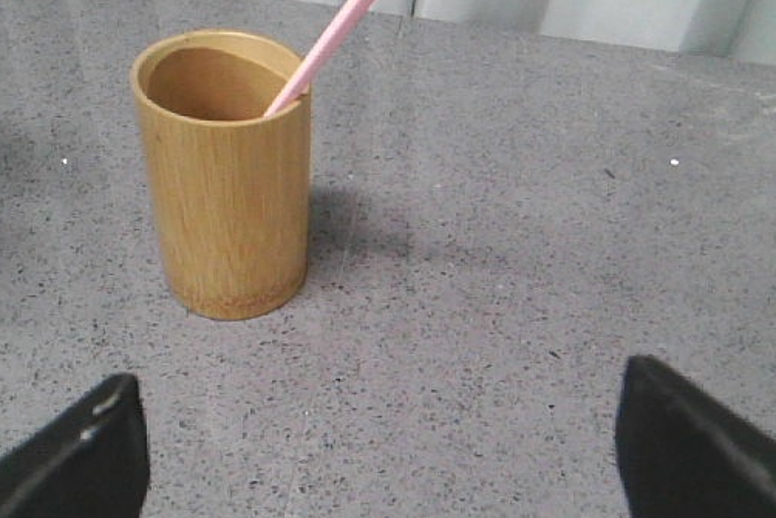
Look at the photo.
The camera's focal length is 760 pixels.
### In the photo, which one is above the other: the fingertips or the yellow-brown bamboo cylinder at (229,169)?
In the photo, the yellow-brown bamboo cylinder at (229,169) is above the fingertips.

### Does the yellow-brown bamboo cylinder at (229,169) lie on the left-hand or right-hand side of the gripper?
Aligning the TCP with the yellow-brown bamboo cylinder at (229,169) requires a shift to the left.

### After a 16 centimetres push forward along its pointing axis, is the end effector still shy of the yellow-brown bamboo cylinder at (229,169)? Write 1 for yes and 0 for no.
1

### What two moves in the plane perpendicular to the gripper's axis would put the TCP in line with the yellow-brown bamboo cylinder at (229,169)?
Aligning the claw with the yellow-brown bamboo cylinder at (229,169) in the tool frame takes 6.9 centimetres left and 2.8 centimetres down.

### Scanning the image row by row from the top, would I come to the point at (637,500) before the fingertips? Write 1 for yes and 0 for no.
0.

